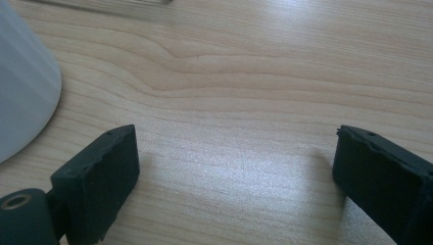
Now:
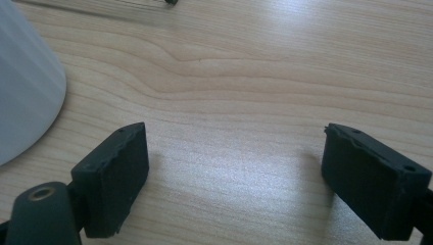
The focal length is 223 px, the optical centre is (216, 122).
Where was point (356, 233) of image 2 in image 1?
[358, 232]
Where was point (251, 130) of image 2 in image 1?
[250, 127]
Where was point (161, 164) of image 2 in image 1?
[159, 163]
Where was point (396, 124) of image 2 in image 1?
[399, 120]
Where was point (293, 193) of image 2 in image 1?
[293, 192]
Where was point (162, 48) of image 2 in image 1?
[160, 44]
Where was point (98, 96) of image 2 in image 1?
[94, 94]
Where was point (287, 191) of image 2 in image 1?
[287, 190]
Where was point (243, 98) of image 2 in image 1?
[242, 95]
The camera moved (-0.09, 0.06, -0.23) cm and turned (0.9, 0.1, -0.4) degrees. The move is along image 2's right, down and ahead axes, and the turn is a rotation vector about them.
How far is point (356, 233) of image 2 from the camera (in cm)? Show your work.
Match in image 1: (358, 232)
Lens distortion: small
Without the rotation = (358, 232) rotated by (-0.9, -0.1, 0.4) degrees = (358, 237)
Disparity in y = 237 - 233 = 4 px, too small to triangulate
Estimated depth ≈ 9.1 cm
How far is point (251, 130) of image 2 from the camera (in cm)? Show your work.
Match in image 1: (250, 127)
Lens distortion: small
Without the rotation = (250, 127) rotated by (-0.9, -0.1, 0.4) degrees = (250, 131)
Disparity in x = 250 - 251 = -1 px, too small to triangulate
Estimated depth ≈ 11.3 cm
